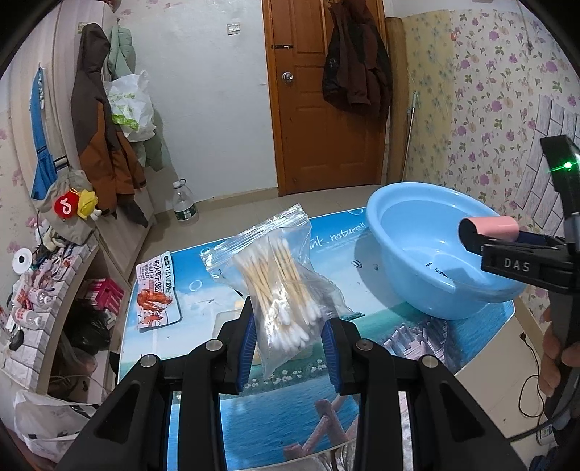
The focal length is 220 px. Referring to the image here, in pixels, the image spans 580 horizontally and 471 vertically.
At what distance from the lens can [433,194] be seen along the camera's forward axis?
0.32 m

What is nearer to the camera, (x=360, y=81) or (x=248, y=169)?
(x=360, y=81)

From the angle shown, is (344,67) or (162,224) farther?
(162,224)

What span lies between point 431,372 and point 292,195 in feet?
5.57

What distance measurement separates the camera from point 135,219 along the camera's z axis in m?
1.09

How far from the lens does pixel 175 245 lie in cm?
130.6

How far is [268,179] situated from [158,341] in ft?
4.92

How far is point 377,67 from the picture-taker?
3.256 feet

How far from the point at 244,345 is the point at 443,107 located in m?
1.57

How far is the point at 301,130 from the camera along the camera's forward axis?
55.07 inches

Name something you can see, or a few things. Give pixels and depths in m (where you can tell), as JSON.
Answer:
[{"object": "pink cylinder", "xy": [497, 228]}, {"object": "basin", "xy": [410, 221], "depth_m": 0.330}, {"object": "table", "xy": [290, 409], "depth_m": 0.168}, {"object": "seafood snack packet", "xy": [157, 290], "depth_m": 0.295}]

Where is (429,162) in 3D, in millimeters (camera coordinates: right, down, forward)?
(968, -573, 1232)

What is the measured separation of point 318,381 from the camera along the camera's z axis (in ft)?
0.62

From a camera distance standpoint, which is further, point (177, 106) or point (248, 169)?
point (248, 169)

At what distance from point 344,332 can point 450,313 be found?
0.649 feet

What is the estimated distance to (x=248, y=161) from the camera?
1476mm

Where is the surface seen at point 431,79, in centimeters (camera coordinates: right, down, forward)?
(91.9, -107.0, 90.0)

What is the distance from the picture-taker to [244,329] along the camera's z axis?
0.09 m
